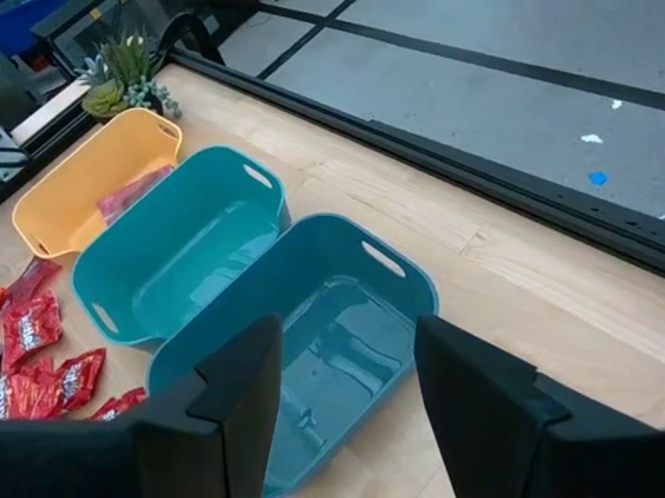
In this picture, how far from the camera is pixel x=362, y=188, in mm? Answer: Approximately 483 millimeters.
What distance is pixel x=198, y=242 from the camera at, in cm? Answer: Depth: 49.6 centimeters.
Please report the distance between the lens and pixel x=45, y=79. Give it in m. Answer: Close to 2.615 meters.
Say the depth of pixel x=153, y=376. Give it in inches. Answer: The depth is 12.9 inches.
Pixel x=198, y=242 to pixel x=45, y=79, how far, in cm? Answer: It's about 284.3 centimeters.
